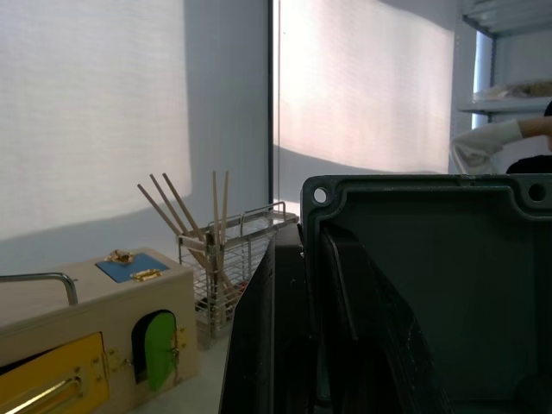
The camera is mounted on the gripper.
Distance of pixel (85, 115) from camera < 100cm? Yes
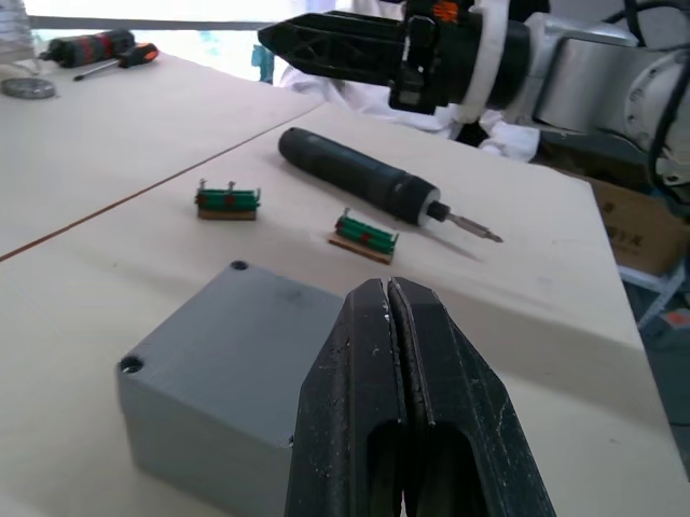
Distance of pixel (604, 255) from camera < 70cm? Yes
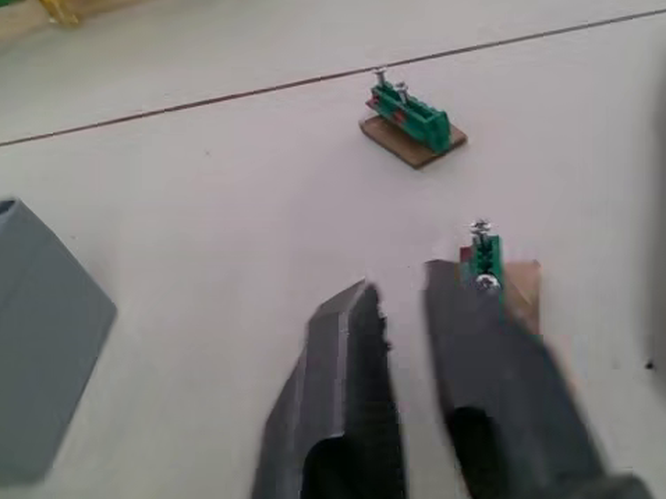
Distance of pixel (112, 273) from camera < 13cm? No
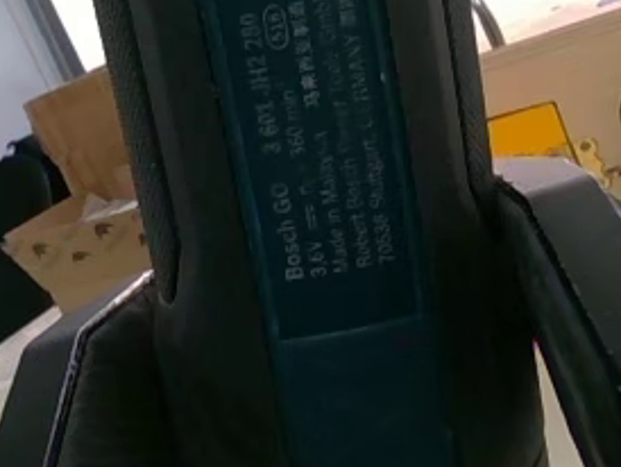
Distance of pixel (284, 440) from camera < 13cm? Yes
